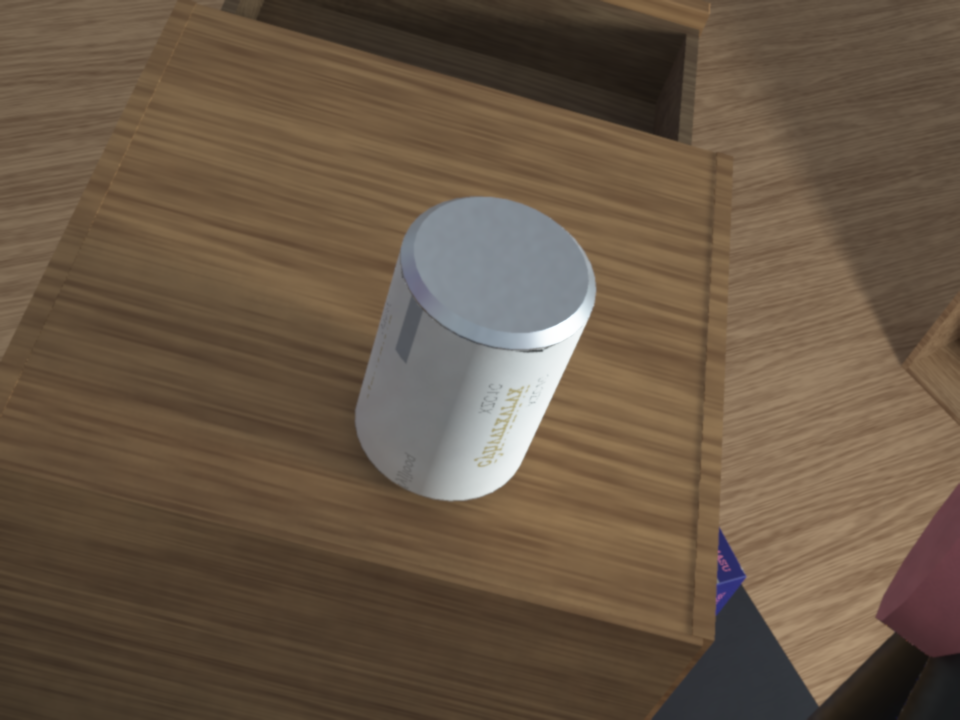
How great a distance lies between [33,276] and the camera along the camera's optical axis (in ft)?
6.801

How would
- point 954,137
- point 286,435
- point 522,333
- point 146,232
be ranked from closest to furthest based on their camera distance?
point 522,333 → point 286,435 → point 146,232 → point 954,137

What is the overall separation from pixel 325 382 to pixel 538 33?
364 millimetres

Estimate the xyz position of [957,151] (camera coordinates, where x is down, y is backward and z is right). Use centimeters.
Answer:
(-42.9, -281.9, 98.3)

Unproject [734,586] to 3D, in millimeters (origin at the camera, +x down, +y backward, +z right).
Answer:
(153, -926, 172)

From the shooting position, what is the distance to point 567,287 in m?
0.501

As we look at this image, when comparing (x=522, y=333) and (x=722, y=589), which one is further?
(x=722, y=589)

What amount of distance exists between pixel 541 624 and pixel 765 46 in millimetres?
2521

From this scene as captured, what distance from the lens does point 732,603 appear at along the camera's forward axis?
109.6 centimetres

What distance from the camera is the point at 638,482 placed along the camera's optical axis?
593mm

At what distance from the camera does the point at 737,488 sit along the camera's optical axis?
2.142m

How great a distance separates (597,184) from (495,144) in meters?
0.056

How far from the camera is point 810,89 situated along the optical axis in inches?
111.43

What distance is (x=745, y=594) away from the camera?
1105 millimetres

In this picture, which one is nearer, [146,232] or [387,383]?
[387,383]

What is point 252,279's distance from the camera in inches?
24.09

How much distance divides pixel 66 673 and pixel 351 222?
10.07 inches
